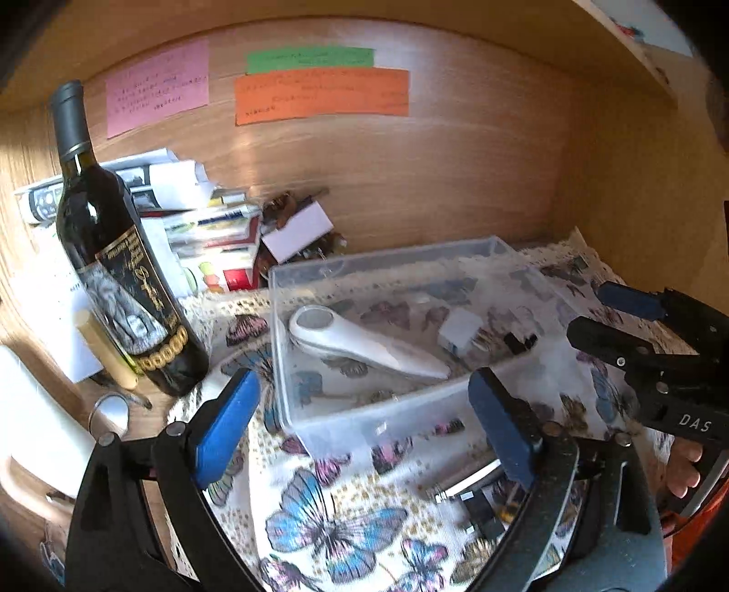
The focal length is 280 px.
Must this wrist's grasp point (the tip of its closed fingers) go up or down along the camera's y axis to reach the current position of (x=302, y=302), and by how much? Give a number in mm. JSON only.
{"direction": "up", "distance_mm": 27}

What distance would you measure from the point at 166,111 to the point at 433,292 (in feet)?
1.292

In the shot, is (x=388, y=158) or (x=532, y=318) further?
(x=388, y=158)

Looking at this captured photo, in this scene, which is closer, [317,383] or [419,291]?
[317,383]

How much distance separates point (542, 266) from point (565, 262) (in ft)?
0.171

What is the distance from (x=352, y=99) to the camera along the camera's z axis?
26.7cm

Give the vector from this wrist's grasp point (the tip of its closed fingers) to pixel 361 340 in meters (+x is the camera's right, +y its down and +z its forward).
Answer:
(-0.003, 0.004, 0.104)

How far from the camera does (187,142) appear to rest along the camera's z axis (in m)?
0.241

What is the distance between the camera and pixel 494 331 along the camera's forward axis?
0.282m

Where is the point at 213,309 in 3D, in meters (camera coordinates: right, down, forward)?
(-0.153, 0.015, 0.251)

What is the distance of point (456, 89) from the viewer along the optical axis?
278 mm

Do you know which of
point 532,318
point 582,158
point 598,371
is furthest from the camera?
point 582,158

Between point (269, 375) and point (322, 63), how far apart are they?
0.331 meters

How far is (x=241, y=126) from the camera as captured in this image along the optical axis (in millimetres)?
253

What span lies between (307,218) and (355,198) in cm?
9.7

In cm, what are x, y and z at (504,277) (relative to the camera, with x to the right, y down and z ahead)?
(19.5, -2.4, 35.9)

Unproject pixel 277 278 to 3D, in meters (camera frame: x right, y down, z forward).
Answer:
(-0.082, -0.015, 0.252)

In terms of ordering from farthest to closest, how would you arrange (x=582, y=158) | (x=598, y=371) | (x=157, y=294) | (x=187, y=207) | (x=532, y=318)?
(x=582, y=158), (x=532, y=318), (x=598, y=371), (x=187, y=207), (x=157, y=294)

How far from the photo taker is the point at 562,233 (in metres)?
0.416

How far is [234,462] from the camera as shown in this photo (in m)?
0.170

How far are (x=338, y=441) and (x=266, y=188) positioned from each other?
0.944 feet

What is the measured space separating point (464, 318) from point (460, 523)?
177mm

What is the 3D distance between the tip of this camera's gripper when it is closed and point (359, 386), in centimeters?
11.0

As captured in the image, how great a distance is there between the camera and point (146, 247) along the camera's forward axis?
0.163 m

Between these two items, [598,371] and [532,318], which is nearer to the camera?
[598,371]

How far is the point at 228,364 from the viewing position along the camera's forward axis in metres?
0.232

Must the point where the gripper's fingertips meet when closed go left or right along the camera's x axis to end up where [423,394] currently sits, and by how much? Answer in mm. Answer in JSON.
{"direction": "right", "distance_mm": 33}
